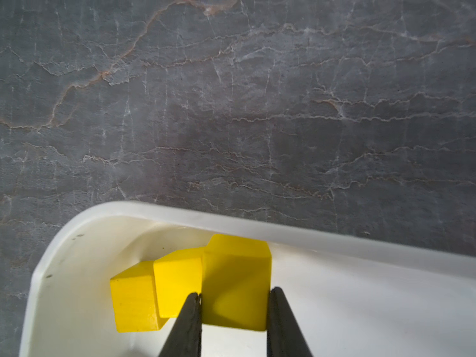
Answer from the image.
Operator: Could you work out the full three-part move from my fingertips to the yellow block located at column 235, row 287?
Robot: It's 0.2 cm right, 1.7 cm up and 0.3 cm back.
